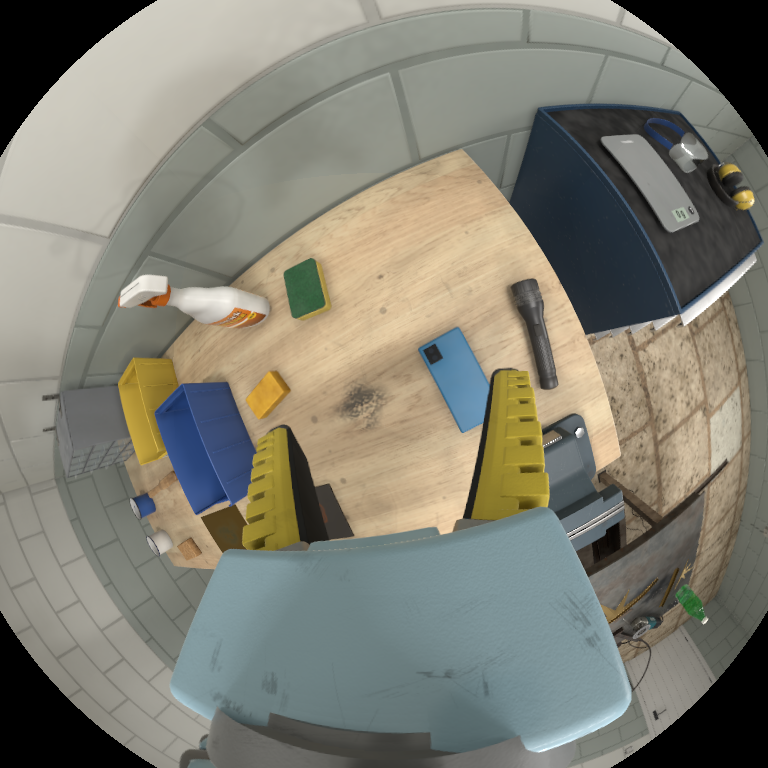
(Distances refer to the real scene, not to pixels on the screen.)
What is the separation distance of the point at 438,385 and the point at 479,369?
0.067 meters

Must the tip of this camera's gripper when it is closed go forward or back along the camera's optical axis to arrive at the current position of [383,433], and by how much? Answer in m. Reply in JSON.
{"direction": "forward", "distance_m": 0.297}

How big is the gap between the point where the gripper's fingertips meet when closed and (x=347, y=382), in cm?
31.3

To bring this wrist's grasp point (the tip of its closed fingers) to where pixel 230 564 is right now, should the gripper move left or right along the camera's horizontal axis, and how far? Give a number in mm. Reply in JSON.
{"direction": "left", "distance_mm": 41}

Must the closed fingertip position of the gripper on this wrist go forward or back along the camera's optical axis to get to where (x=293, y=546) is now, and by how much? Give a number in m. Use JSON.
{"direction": "back", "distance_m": 0.079}

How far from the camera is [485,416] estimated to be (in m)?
0.097

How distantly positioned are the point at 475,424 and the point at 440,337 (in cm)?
14.3

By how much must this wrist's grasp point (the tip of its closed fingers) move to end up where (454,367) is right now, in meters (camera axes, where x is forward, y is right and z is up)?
(0.255, 0.102, 0.045)

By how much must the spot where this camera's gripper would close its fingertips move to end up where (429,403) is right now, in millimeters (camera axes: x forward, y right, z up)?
(277, 67, -11)

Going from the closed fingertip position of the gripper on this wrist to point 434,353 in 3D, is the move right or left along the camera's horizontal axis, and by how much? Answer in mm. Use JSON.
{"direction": "right", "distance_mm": 72}

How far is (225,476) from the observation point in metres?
0.396

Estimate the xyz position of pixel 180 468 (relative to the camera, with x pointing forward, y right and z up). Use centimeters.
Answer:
(43.3, -42.8, -17.8)

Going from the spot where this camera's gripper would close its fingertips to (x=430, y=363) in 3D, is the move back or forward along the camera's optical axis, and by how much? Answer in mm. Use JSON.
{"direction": "forward", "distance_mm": 262}

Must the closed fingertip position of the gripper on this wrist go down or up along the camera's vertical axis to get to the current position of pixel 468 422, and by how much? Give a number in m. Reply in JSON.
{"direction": "down", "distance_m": 0.039}

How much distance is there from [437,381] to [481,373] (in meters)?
0.068

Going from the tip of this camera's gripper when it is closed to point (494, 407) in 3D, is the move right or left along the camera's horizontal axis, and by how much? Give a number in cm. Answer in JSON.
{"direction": "right", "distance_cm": 3.8}

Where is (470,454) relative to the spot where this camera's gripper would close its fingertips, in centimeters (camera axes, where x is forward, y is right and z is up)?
(26.6, 13.4, -9.3)

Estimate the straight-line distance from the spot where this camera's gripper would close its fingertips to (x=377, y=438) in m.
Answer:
0.309

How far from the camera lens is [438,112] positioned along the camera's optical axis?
266mm

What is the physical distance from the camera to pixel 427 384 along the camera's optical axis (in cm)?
41.4
